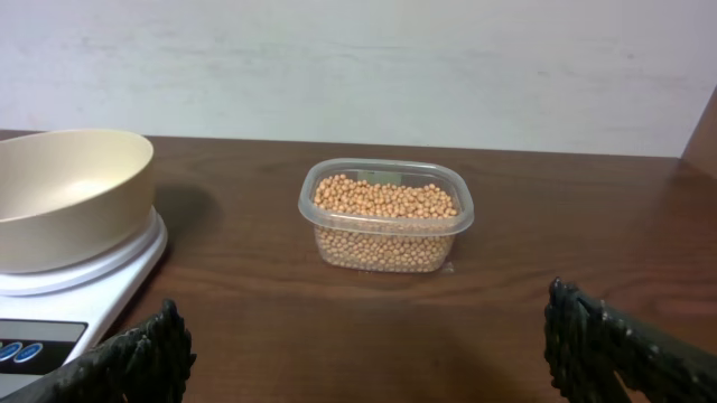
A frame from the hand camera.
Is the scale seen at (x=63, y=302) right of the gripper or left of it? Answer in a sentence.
With respect to the fingers, the scale seen at (x=63, y=302) is located on the left.
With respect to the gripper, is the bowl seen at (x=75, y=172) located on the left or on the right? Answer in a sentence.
With the gripper as reference, the bowl seen at (x=75, y=172) sits to the left.
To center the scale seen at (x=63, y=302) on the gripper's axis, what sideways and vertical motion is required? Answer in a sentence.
The sideways and vertical offset from the gripper's axis to the scale seen at (x=63, y=302) is 0.226 m to the left and 0.116 m down.
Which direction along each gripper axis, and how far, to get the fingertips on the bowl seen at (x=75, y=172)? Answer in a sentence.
The TCP reaches the bowl seen at (x=75, y=172) after a tool-frame translation of 0.286 m to the left, 0.056 m down and 0.270 m forward.
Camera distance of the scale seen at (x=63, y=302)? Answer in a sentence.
The distance from the camera to the scale seen at (x=63, y=302) is 0.277 m.
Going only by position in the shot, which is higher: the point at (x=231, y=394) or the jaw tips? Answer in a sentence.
The jaw tips are higher in the shot.
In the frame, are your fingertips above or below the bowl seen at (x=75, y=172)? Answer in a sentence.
In the frame, the fingertips are below the bowl seen at (x=75, y=172).
